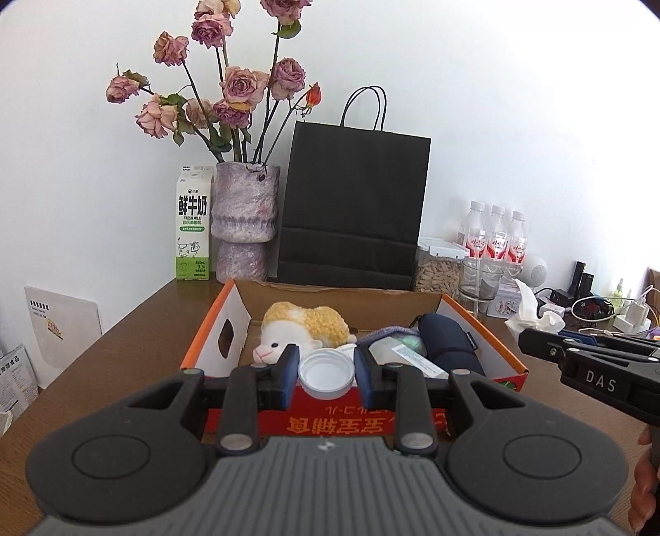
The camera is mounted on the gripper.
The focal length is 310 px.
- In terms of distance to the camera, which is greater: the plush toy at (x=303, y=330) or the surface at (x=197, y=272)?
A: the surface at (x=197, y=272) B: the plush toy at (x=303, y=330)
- A
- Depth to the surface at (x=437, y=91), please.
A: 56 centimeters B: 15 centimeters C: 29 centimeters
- A
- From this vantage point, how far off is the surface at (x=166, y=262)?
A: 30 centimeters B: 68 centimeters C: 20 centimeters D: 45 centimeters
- B
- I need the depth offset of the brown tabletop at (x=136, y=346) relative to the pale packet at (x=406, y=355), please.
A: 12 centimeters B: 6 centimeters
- B
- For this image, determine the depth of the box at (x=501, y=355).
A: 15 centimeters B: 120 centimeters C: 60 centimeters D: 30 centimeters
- D
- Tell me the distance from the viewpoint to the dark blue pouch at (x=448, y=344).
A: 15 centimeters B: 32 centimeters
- B
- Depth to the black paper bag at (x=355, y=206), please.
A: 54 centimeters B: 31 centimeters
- A
